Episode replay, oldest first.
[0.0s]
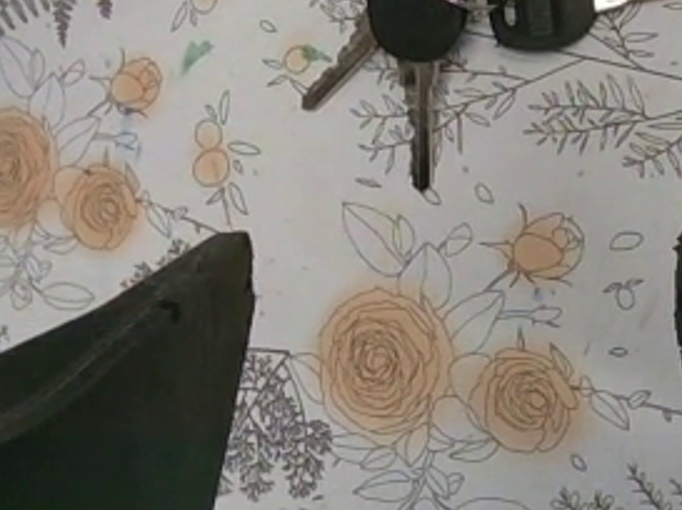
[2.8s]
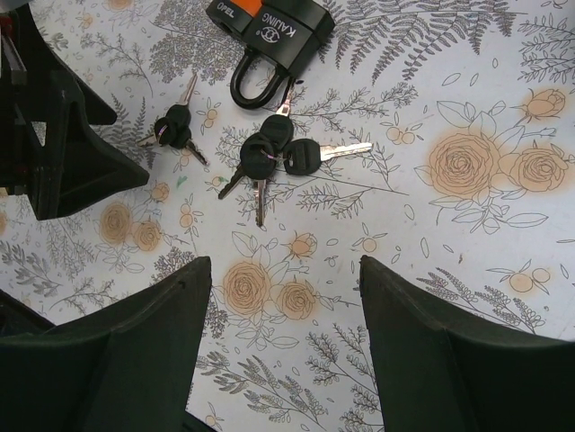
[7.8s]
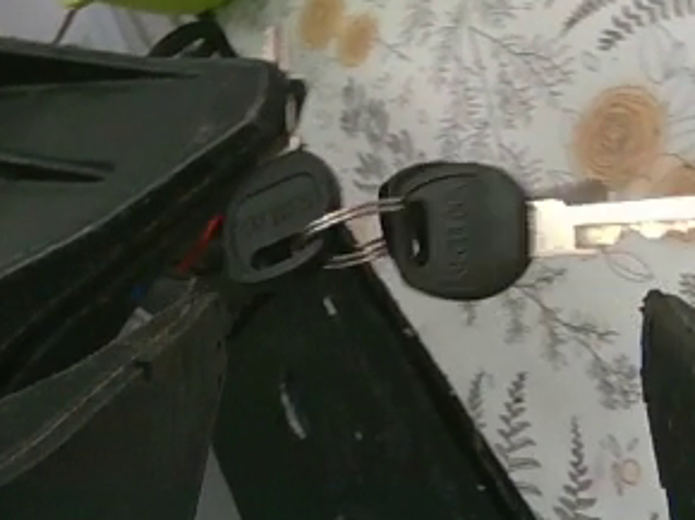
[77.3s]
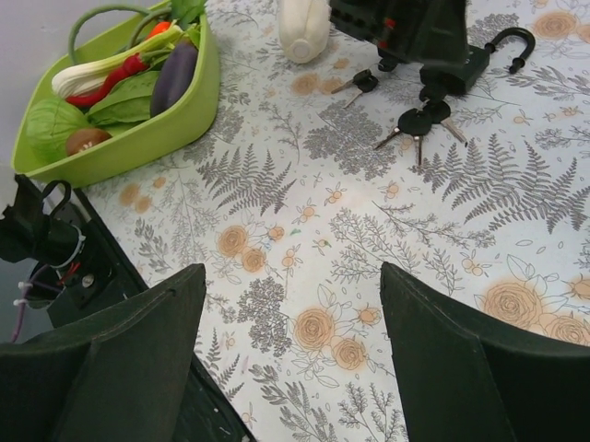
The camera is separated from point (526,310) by 0.289 m.
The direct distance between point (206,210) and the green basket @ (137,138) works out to 0.135 m.
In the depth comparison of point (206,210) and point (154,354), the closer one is point (154,354).
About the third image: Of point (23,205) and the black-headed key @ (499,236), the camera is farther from point (23,205).
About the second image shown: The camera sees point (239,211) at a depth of 0.276 m.
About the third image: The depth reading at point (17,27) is 0.767 m.
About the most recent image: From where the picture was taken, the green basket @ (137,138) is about 0.477 m away.
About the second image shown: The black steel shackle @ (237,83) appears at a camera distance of 0.276 m.
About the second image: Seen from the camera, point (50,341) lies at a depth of 0.059 m.
